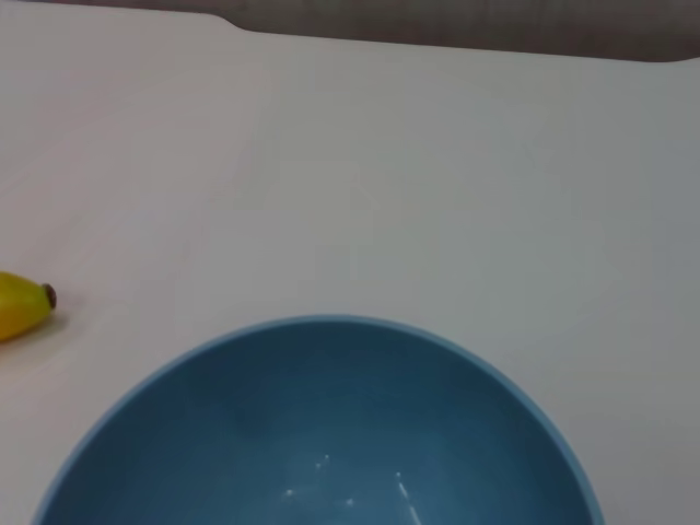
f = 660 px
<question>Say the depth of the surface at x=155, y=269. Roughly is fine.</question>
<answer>The surface at x=155, y=269 sits 36 cm from the camera.</answer>
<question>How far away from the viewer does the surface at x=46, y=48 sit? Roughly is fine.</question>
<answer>From the viewpoint of this photo, the surface at x=46, y=48 is 56 cm away.</answer>
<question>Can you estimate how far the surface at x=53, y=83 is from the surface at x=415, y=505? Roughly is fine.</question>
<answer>From the surface at x=415, y=505 to the surface at x=53, y=83 it is 44 cm.</answer>
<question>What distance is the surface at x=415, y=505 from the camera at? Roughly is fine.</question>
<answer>Seen from the camera, the surface at x=415, y=505 lies at a depth of 24 cm.</answer>
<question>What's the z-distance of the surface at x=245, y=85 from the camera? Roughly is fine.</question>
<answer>Looking through the camera, the surface at x=245, y=85 is about 49 cm away.</answer>
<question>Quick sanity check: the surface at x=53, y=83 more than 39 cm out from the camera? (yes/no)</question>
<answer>Yes.</answer>
